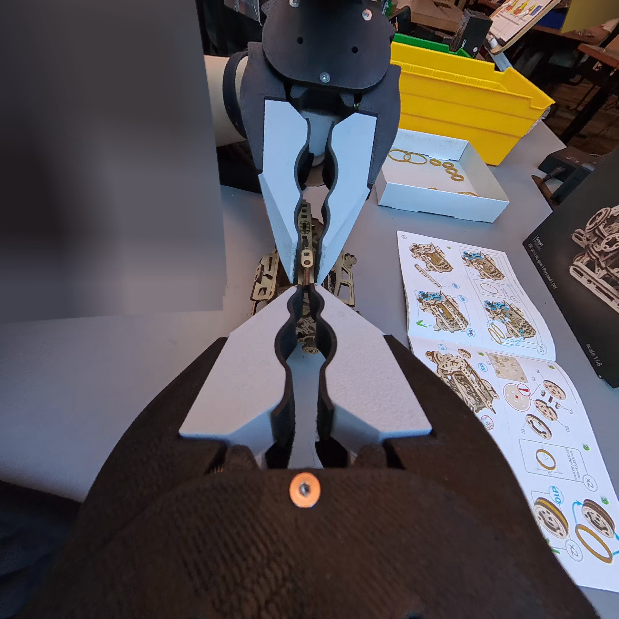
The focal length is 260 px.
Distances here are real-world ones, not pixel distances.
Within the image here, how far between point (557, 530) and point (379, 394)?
0.668 feet

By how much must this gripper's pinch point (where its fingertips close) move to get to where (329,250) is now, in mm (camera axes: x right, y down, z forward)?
(13, -22, -1)

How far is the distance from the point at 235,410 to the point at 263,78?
17.2cm

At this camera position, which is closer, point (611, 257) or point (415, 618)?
point (415, 618)

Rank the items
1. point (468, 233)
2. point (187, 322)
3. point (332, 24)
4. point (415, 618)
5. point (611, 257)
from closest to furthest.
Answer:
1. point (415, 618)
2. point (332, 24)
3. point (187, 322)
4. point (611, 257)
5. point (468, 233)

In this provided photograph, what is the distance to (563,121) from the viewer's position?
3233 millimetres

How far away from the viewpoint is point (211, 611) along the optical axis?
0.123 feet

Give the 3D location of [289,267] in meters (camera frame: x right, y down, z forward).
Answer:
(-0.012, -0.025, 0.155)

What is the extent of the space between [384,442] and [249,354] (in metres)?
0.049

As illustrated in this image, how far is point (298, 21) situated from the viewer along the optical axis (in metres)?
0.141

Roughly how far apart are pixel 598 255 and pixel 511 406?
0.182 metres

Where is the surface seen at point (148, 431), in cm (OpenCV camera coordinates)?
(-4.0, 3.0, 6.4)

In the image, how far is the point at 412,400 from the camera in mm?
72

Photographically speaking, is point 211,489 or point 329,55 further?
point 329,55

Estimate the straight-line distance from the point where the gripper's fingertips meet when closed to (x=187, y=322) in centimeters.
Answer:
12.3

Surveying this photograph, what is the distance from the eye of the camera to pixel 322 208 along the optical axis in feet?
0.515

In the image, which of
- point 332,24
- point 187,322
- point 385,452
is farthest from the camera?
point 187,322

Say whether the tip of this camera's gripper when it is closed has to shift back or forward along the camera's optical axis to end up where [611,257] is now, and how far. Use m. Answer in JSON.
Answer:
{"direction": "forward", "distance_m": 0.088}

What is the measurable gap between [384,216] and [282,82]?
0.752 feet

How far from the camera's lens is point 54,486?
0.485ft

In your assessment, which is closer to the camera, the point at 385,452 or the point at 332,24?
the point at 385,452

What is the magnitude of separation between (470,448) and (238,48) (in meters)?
1.027

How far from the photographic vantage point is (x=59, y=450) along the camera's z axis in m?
0.157

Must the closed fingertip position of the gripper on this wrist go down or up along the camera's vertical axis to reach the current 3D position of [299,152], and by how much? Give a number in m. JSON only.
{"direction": "up", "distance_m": 0.076}

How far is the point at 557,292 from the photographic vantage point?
0.946ft

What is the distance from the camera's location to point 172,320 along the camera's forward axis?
218 mm

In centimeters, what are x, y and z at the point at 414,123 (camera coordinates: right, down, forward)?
(17.7, -31.5, 43.9)
